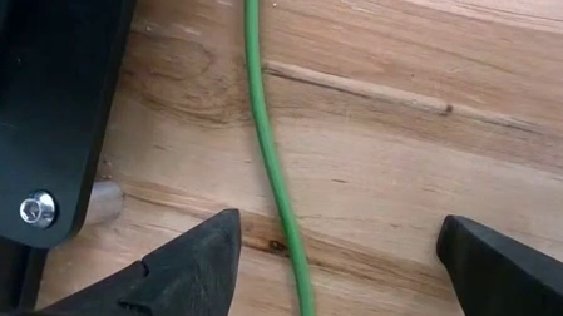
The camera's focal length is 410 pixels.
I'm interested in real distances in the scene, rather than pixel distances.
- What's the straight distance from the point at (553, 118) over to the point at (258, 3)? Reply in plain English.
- The distance is about 8.4cm.
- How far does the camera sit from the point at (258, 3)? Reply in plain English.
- Roughly 11.6cm.
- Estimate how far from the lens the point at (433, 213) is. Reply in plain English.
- The camera is 10.3cm from the point at (433, 213).
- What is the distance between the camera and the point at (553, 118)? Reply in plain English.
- It's about 9.5cm away.
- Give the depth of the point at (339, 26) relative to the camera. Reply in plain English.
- It's roughly 11.0cm from the lens.
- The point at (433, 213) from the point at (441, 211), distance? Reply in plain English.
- It's about 0.2cm.
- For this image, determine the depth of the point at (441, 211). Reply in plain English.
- Around 10.2cm.
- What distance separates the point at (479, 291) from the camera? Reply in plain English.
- Depth: 8.7cm.
